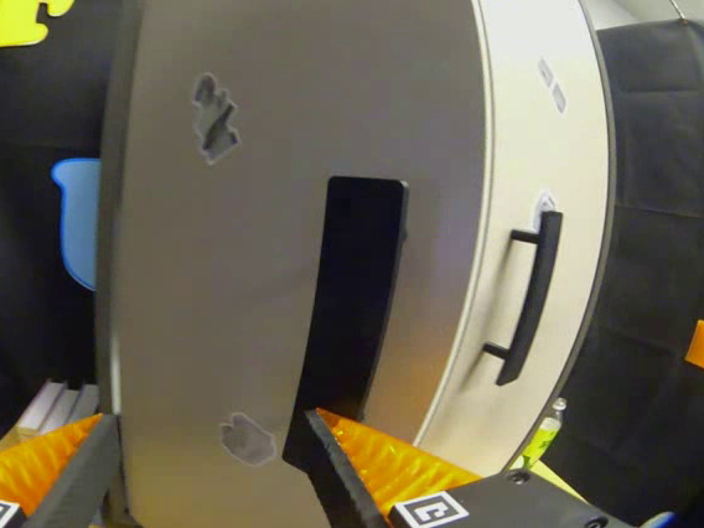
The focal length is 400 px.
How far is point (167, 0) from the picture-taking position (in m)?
0.221

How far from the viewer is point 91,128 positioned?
63.0cm

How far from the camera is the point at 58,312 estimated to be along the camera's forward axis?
686 millimetres

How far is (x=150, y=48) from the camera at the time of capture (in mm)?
235

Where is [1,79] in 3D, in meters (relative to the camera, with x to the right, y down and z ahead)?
(-0.704, -0.454, 0.503)

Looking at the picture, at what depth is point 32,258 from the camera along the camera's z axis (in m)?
0.634

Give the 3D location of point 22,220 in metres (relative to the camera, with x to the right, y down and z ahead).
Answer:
(-0.670, -0.096, 0.606)

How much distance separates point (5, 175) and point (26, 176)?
2.05 inches

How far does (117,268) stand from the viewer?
0.285m

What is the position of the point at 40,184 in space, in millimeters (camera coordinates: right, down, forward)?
(-625, -184, 609)

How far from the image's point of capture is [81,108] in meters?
0.610

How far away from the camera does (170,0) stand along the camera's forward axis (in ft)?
0.720

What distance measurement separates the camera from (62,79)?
57.5 centimetres

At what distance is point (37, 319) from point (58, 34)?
75.2 cm
